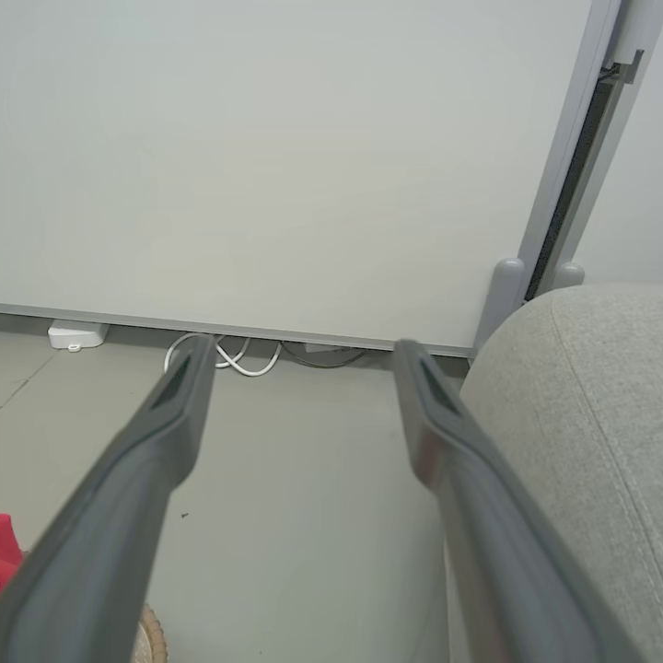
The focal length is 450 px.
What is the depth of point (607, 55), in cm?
48.8
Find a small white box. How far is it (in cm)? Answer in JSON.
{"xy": [73, 334], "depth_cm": 81.8}
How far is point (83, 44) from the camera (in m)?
0.542
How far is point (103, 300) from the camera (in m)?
0.767
